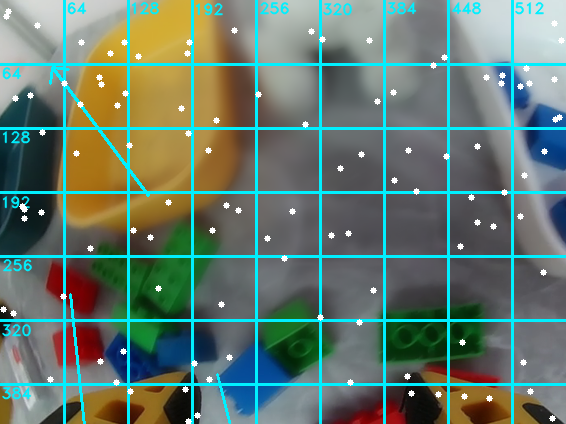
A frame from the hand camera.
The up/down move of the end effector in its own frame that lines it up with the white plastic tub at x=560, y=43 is 138 millimeters up.
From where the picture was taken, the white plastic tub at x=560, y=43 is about 220 millimeters away.
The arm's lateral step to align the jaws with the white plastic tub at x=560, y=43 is 254 millimeters right.
